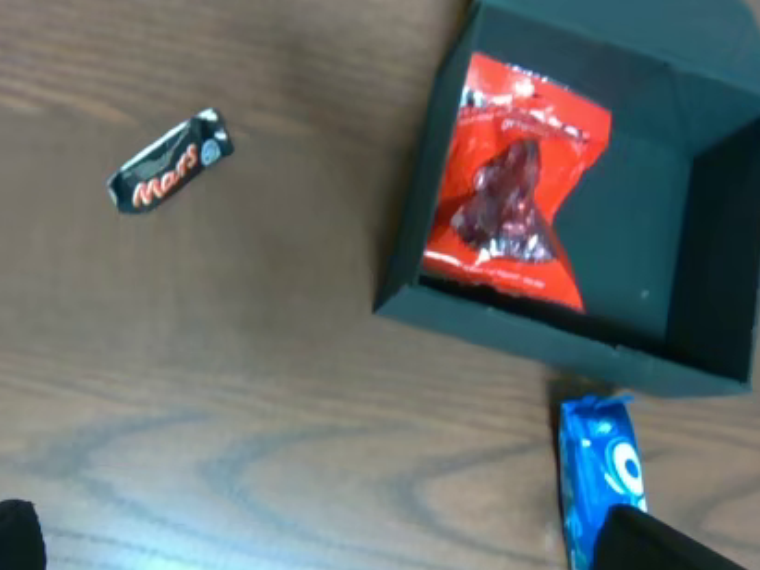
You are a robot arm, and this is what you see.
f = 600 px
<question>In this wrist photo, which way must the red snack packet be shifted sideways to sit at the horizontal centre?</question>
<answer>left</answer>
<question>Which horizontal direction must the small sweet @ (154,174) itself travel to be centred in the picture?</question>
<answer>right</answer>
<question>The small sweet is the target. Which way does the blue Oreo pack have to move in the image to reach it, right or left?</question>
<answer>left</answer>
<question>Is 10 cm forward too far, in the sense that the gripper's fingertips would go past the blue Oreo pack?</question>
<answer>no</answer>
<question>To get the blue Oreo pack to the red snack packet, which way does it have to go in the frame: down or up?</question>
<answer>up</answer>
